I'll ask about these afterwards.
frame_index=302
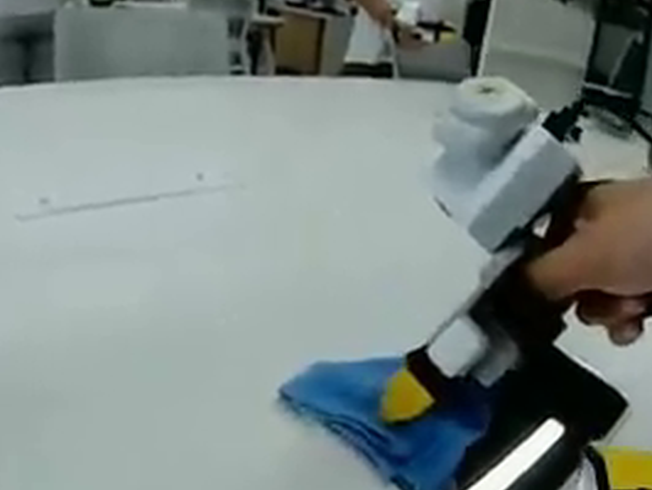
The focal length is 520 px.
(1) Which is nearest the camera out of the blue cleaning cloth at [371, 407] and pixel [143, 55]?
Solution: The blue cleaning cloth at [371, 407].
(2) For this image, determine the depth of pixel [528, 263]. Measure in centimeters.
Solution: 24.4 cm.
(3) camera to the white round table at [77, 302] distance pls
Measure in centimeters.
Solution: 38.8 cm.
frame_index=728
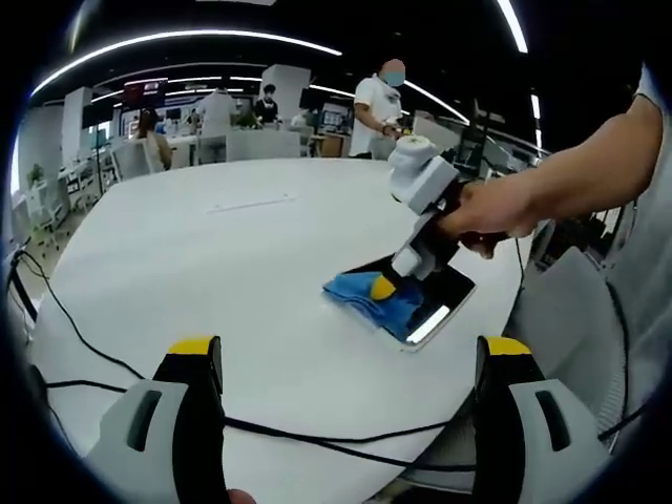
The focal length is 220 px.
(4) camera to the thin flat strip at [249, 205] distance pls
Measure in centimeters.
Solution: 54.7 cm.
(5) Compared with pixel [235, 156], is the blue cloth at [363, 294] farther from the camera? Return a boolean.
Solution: False
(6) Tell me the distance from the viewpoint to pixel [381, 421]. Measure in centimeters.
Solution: 16.4 cm.
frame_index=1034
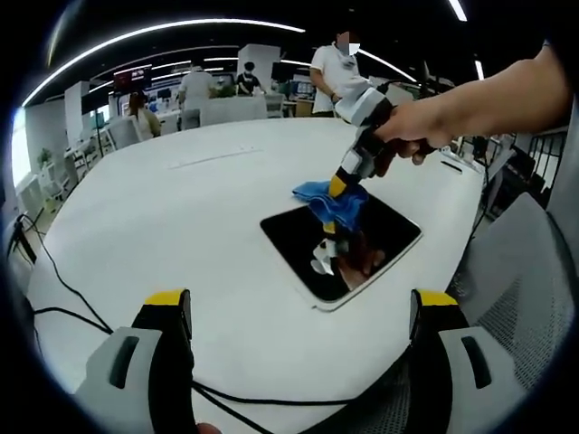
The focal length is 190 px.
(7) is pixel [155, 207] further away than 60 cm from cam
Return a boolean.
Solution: False
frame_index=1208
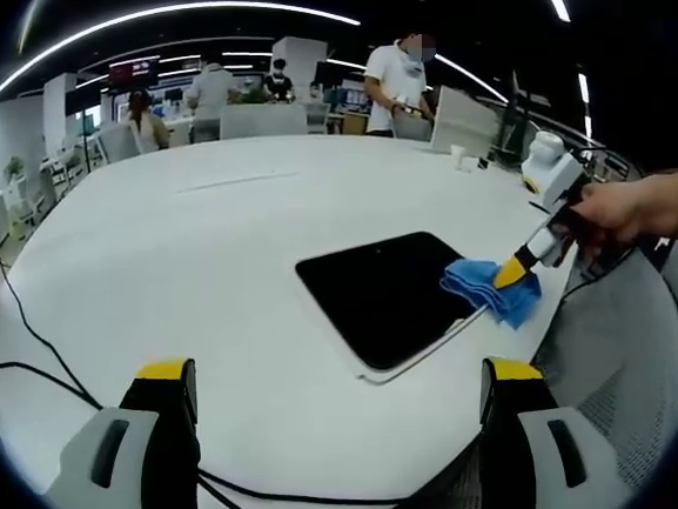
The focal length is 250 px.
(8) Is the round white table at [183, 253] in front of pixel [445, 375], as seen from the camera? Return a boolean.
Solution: False
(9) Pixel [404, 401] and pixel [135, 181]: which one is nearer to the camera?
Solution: Pixel [404, 401].
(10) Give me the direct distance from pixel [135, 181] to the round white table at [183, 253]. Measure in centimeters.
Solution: 51.1 cm.
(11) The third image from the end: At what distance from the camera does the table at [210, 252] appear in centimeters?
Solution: 35.0 cm.
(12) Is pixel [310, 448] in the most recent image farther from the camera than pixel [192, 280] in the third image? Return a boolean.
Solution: False
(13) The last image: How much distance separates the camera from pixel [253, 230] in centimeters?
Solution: 35.2 cm.
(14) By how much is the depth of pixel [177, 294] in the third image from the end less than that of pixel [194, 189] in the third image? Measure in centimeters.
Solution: 11.7 cm.
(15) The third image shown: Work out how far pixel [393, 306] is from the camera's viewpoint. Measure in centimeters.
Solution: 17.9 cm.
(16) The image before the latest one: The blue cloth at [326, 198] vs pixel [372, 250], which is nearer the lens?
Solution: Pixel [372, 250].
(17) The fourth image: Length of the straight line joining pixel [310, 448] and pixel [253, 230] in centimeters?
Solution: 29.7 cm.
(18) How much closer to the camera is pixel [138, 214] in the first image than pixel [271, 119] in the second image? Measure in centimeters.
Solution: 295.2 cm.
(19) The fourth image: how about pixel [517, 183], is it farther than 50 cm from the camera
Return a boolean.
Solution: True
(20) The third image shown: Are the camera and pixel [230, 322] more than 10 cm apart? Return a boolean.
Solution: True
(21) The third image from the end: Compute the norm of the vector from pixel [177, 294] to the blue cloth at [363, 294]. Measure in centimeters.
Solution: 26.8 cm.
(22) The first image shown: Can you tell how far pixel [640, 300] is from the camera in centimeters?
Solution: 23.5 cm.
